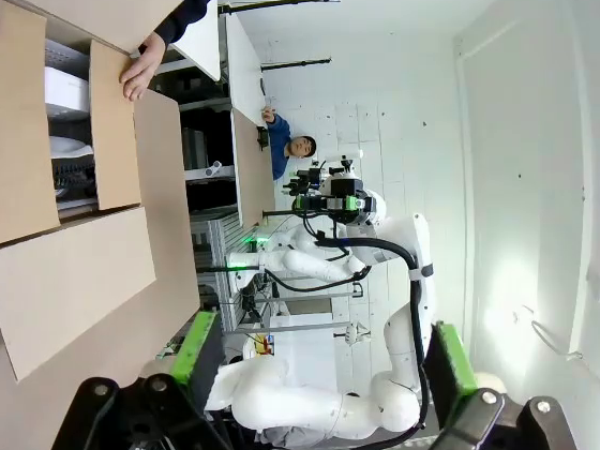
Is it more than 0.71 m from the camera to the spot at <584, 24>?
Yes.

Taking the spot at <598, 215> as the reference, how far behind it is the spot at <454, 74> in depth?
1.49 m.

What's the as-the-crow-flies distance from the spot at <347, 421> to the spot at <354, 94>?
2.90 m.

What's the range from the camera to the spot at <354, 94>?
3.21 m.

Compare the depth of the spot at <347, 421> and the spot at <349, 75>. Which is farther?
The spot at <349, 75>.

